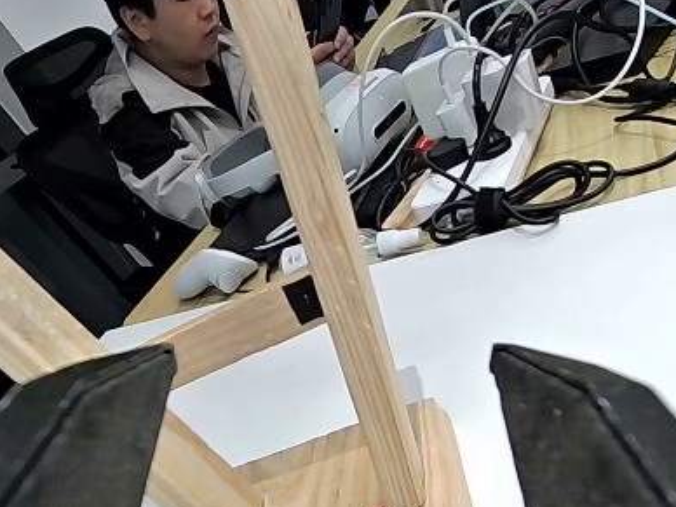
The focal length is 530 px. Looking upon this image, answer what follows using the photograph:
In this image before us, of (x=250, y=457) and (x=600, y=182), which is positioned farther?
(x=600, y=182)

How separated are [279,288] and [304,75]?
0.081m

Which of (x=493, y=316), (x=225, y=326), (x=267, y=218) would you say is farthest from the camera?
(x=267, y=218)

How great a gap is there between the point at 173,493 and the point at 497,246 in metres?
0.290

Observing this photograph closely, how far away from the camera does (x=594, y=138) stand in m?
0.490

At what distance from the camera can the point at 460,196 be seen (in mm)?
466

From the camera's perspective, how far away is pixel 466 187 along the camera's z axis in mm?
458

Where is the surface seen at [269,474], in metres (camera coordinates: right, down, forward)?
(-0.040, 0.129, 0.293)

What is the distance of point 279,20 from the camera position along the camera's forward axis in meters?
0.173

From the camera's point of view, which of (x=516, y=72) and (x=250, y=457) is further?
(x=516, y=72)

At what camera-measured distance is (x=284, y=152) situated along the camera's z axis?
0.608ft

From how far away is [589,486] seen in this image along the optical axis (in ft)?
0.214

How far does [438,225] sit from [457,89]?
0.492ft

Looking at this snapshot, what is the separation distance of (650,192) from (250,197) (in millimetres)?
529

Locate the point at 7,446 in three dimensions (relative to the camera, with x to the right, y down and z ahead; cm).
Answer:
(-3.9, 2.3, 5.9)

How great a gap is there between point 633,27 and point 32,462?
648 mm

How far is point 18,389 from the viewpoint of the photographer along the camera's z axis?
71 millimetres

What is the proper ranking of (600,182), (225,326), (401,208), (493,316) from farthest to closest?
(401,208), (600,182), (493,316), (225,326)

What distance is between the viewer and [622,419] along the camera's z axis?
0.206ft

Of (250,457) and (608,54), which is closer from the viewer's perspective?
(250,457)

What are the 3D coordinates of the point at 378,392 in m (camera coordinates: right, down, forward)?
(0.017, 0.057, 0.212)

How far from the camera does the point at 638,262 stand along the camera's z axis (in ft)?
1.076

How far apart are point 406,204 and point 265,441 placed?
296mm
